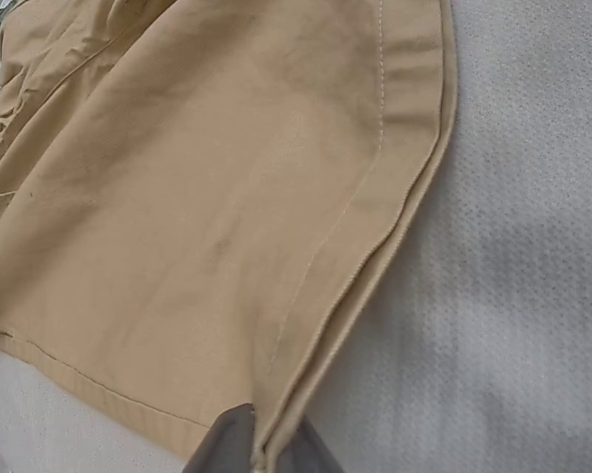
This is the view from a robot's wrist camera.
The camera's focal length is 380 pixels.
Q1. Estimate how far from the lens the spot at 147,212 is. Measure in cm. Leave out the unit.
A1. 16.7

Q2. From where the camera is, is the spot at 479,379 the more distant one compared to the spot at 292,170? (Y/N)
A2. N

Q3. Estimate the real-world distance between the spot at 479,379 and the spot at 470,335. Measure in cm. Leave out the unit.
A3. 1.2

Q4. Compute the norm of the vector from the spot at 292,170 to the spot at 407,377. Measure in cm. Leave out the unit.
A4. 7.5

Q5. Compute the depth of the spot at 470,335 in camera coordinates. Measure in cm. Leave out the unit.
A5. 9.8

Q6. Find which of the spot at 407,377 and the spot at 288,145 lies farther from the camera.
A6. spot at 288,145

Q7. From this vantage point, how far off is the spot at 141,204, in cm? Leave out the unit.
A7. 17.0

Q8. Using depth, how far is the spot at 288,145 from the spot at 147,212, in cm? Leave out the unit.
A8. 7.8

